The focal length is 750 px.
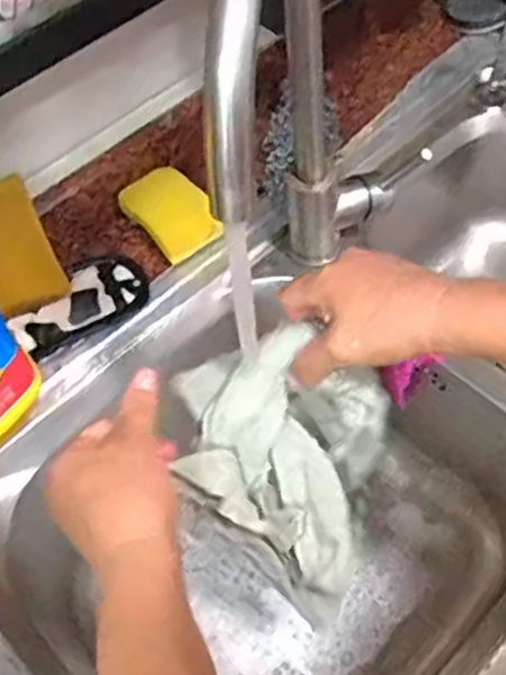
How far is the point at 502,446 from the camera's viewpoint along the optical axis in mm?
659

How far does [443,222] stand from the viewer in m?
0.91

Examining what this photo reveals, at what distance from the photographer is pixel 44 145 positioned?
0.66m

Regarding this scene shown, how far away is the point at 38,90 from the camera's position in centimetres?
63.1

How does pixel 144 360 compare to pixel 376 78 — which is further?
pixel 376 78

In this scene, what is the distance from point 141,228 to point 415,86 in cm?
34.0

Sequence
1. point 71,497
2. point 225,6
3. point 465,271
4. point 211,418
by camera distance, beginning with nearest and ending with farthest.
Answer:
point 225,6 < point 71,497 < point 211,418 < point 465,271

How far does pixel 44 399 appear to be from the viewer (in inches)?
24.01

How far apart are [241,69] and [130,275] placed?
14.09 inches

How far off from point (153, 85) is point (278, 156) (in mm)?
128

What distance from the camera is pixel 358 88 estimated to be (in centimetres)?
79.2

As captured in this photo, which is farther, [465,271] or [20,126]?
[465,271]

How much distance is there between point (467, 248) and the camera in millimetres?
874

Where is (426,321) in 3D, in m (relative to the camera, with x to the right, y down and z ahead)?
(0.092, -0.008, 0.394)

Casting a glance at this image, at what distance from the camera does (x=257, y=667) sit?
2.161ft

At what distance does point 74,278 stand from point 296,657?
0.39m

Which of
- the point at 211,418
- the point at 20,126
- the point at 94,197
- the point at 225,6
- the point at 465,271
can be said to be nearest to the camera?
the point at 225,6

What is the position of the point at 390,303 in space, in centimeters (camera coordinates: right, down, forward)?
(7.4, -1.8, 40.2)

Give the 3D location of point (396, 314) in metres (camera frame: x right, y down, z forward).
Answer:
(0.077, -0.012, 0.400)

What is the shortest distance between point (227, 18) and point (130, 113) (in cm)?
36.8

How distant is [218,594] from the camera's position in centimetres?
69.6

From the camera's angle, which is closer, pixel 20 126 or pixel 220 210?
pixel 220 210

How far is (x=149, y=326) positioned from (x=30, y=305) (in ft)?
0.33
